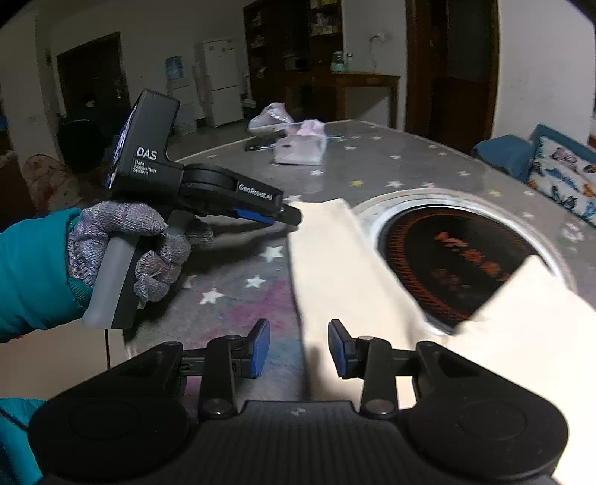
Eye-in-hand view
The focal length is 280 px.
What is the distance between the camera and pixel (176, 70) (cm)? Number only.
323.2
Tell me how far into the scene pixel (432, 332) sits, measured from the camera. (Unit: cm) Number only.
20.7
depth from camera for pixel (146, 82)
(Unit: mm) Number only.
3126
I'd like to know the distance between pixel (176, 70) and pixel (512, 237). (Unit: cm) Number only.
461.4
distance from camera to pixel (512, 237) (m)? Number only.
0.298
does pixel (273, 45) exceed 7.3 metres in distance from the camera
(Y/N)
N
